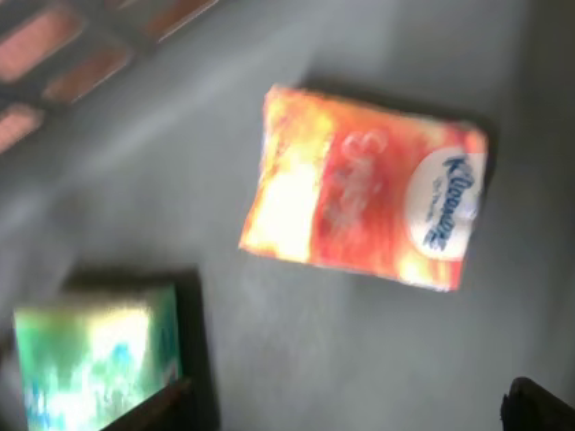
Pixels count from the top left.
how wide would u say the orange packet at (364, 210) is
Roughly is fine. 70 millimeters
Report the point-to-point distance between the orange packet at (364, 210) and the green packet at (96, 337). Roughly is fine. 99 millimeters
